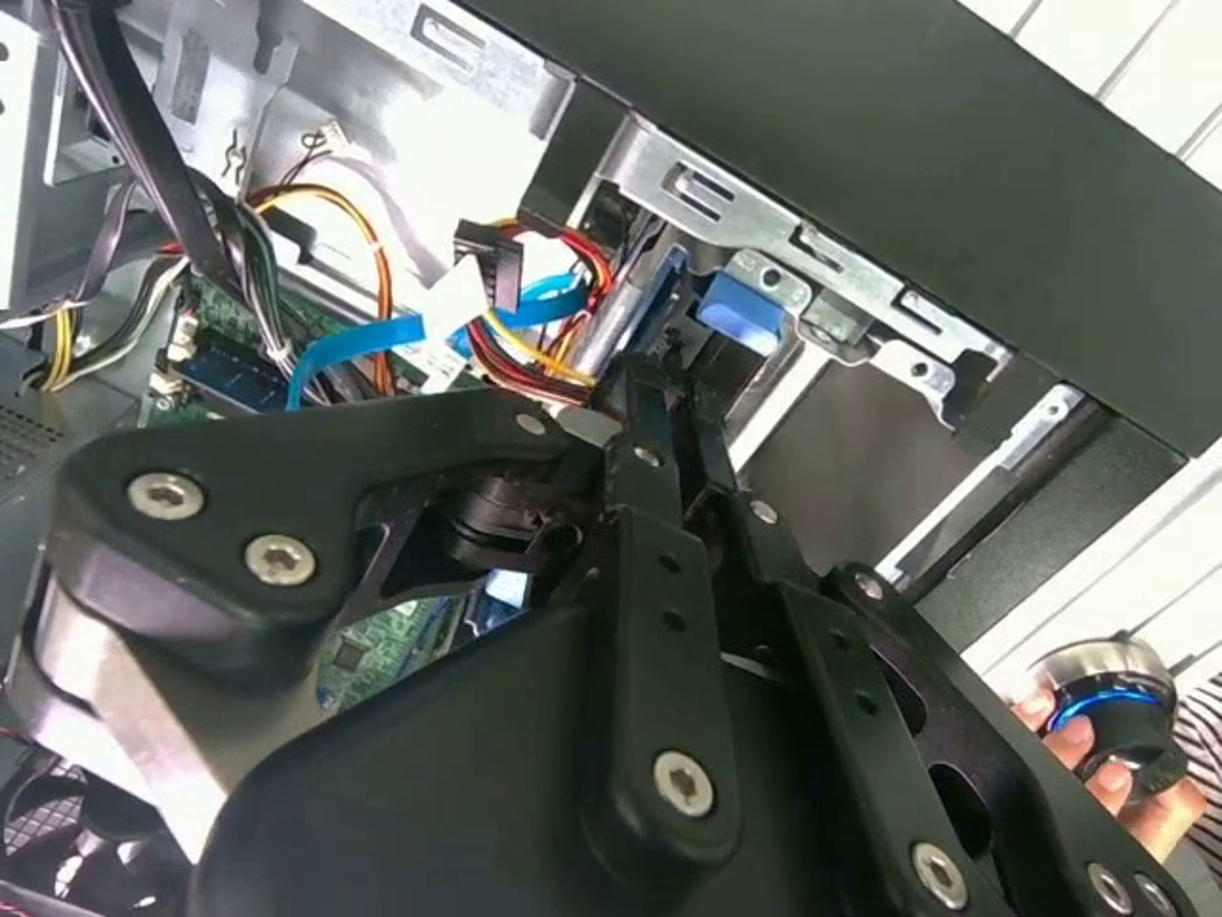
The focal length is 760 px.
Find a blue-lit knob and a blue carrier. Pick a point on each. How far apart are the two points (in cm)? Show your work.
Blue-lit knob: at (1100, 698), depth ≈ 37.1 cm
Blue carrier: at (736, 316), depth ≈ 14.6 cm
Gap in the image plane ≈ 26.4 cm
Depth gap = 37.1 - 14.6 = 22.5 cm
Total distance = √(gap in the image plane² + depth gap²) = √(26.4² + 22.5²) = 34.7 cm
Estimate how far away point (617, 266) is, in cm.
22.1
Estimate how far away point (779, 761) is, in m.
0.08
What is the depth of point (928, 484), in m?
0.17
